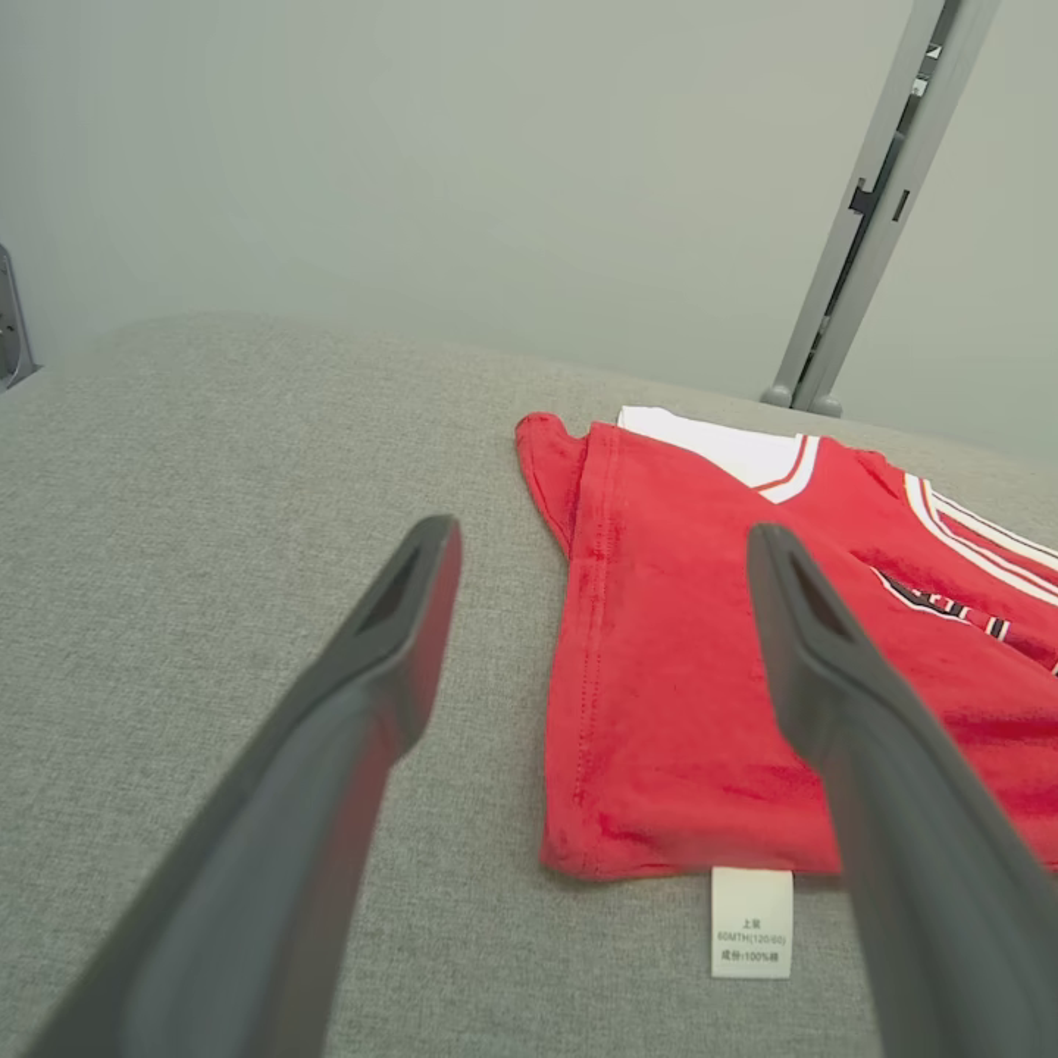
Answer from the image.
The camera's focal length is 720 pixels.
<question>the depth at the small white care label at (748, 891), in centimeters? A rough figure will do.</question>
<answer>23cm or so.</answer>
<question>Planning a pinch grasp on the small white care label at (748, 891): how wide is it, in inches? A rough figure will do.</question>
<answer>Close to 1in.</answer>
